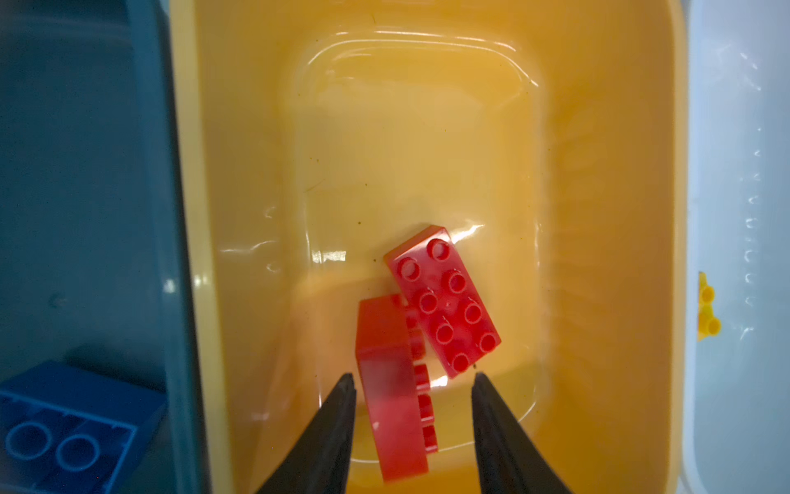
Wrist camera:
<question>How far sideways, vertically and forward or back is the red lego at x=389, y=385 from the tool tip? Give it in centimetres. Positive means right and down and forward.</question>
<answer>-0.6, -0.4, -0.2</answer>
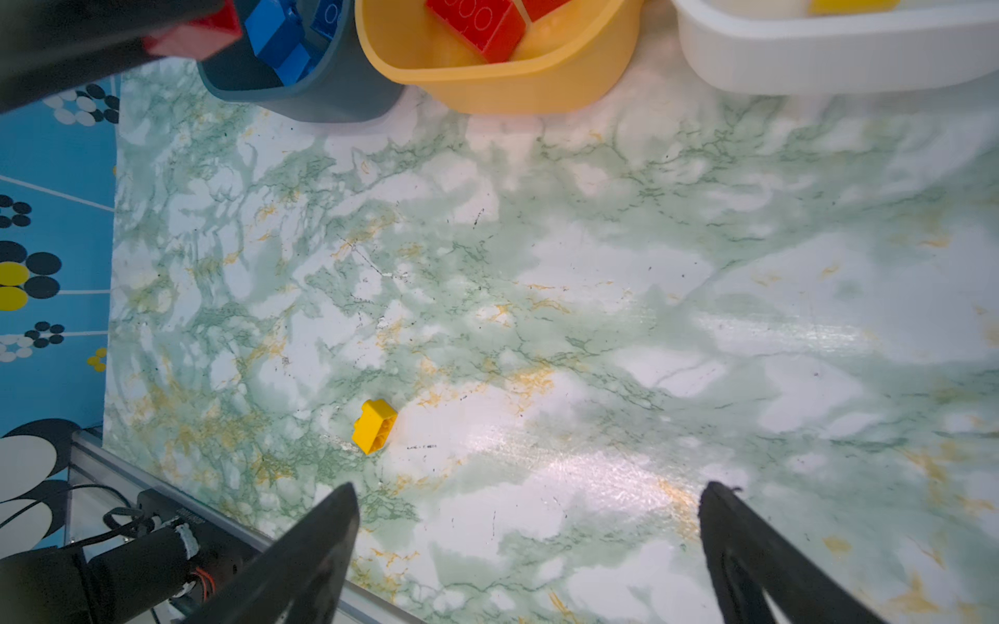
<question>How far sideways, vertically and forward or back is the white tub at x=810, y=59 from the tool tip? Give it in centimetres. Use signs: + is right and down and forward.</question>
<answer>11.1, -10.6, 9.7</answer>
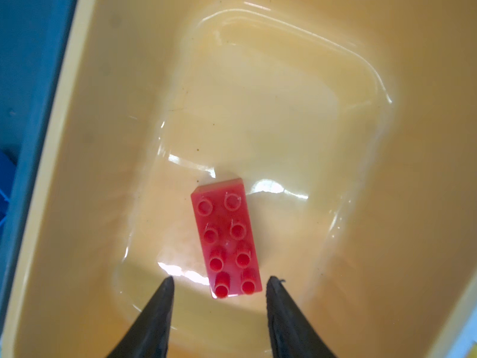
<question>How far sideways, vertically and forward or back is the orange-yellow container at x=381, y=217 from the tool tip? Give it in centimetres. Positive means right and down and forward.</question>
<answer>9.1, -1.8, 2.6</answer>
